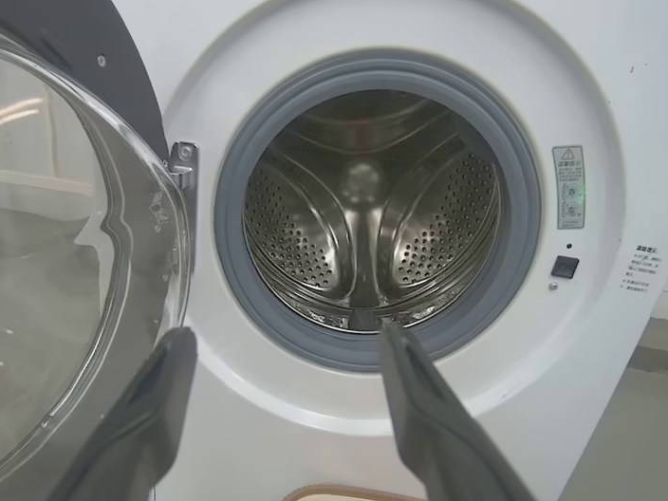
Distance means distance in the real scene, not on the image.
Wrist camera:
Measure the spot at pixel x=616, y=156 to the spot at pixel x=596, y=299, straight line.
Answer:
0.142 m
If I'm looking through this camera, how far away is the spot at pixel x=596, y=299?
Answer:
0.490 m
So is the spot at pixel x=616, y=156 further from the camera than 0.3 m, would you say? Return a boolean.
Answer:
true
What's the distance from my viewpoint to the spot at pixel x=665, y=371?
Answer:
1.323 m
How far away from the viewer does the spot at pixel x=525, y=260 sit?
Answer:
0.492 m
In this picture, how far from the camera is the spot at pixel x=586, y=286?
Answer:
0.498 m
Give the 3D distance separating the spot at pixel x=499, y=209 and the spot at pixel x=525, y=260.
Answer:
0.058 m
